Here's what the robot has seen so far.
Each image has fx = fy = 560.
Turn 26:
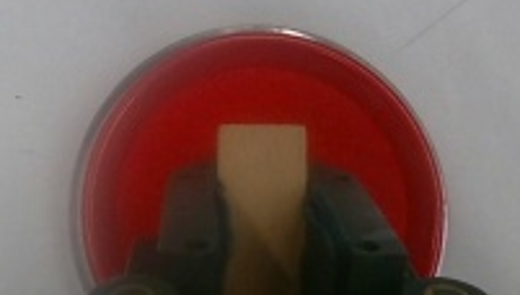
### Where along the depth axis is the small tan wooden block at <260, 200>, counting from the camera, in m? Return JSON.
{"value_m": 0.094}

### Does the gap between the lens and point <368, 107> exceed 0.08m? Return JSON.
{"value": true}

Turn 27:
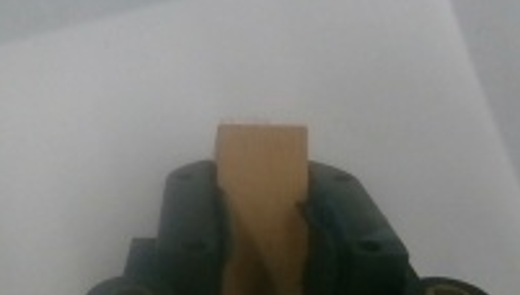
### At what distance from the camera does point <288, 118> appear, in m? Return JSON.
{"value_m": 0.138}

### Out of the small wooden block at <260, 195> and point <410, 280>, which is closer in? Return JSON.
{"value": "point <410, 280>"}

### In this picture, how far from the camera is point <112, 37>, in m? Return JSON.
{"value_m": 0.140}

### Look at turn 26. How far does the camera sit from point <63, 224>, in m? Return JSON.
{"value_m": 0.120}

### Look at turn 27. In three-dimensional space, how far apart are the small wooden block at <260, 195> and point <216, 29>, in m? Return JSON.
{"value_m": 0.061}

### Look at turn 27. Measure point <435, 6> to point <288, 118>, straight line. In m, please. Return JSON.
{"value_m": 0.049}

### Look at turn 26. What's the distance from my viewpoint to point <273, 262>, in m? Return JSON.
{"value_m": 0.094}

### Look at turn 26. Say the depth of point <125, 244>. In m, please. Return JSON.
{"value_m": 0.111}

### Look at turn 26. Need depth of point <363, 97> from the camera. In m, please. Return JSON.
{"value_m": 0.124}

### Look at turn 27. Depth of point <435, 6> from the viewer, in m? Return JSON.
{"value_m": 0.151}

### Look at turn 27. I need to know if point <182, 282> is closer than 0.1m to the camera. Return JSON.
{"value": true}

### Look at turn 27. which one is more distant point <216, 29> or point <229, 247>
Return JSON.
{"value": "point <216, 29>"}

